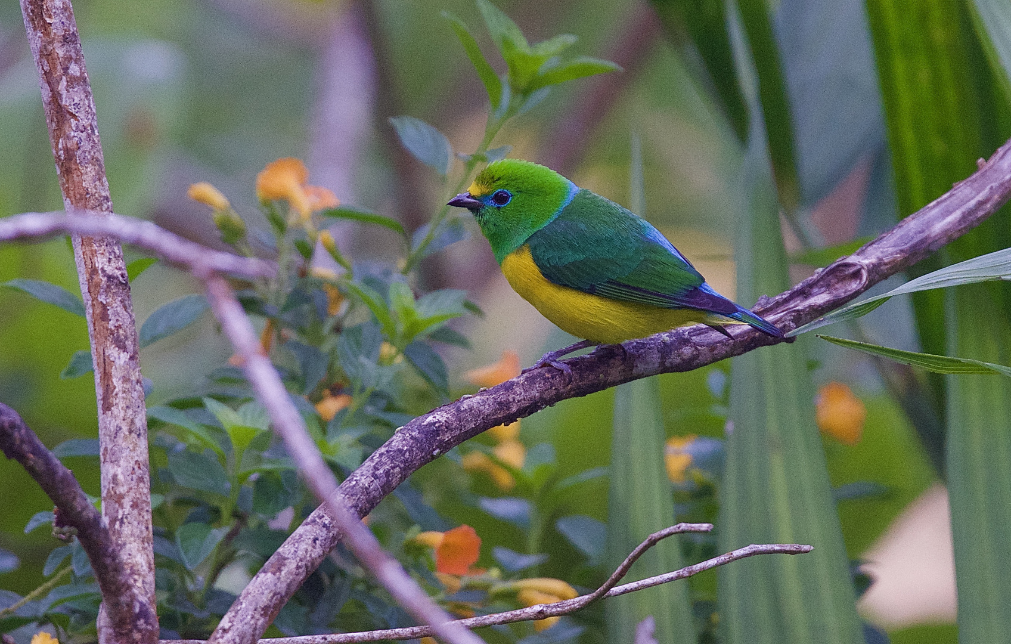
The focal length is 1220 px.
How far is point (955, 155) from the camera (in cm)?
43.0
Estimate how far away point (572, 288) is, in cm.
41.0
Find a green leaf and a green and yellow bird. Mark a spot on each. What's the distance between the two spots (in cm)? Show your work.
Green leaf: at (778, 463), depth ≈ 39.0 cm
Green and yellow bird: at (592, 259), depth ≈ 41.4 cm
Gap in the image plane ≈ 8.8 cm
Depth gap = 41.4 - 39.0 = 2.4 cm
Straight-line distance = √(gap in the image plane² + depth gap²) = √(8.8² + 2.4²) = 9.1 cm
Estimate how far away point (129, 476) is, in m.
0.29
